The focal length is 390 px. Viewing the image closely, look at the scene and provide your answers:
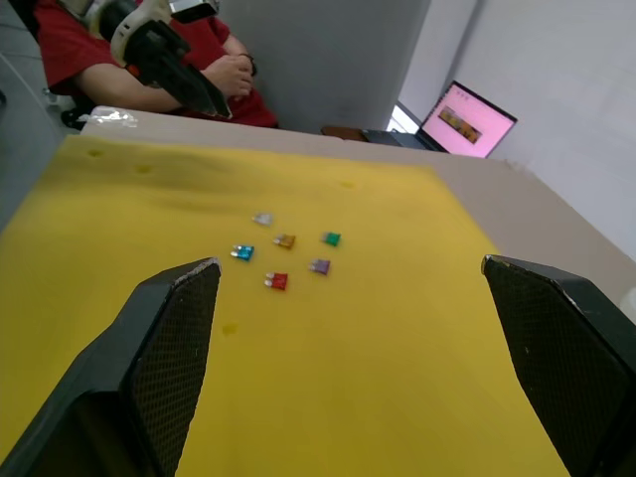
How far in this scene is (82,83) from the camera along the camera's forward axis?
850 mm

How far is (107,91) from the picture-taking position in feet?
2.754

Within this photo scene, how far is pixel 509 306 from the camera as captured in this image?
0.091 metres

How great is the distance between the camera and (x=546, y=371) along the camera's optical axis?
7.6 cm

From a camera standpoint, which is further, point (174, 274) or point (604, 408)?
point (174, 274)

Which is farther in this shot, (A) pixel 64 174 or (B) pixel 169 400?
(A) pixel 64 174

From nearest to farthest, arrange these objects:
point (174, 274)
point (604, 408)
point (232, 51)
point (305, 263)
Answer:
point (604, 408), point (174, 274), point (305, 263), point (232, 51)

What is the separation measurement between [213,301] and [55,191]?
354mm

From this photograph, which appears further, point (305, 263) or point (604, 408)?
point (305, 263)

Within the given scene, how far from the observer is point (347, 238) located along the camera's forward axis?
16.47 inches

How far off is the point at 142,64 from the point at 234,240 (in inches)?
7.56

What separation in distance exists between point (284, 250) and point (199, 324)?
0.294 metres

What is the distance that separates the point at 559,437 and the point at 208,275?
8.0 cm

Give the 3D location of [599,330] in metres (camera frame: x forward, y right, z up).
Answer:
(0.063, 0.045, -0.014)

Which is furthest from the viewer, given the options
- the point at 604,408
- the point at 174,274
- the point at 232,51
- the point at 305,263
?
the point at 232,51

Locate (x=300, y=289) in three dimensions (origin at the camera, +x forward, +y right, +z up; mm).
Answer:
(343, -18, -43)

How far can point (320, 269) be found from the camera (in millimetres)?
367

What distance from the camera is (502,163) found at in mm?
756

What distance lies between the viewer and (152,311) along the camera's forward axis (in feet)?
0.221

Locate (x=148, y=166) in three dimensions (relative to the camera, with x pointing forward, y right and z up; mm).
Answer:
(435, -193, 83)

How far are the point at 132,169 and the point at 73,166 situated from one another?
2.23 inches

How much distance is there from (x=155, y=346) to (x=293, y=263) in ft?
0.999

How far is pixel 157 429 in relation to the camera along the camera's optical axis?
6.4 cm
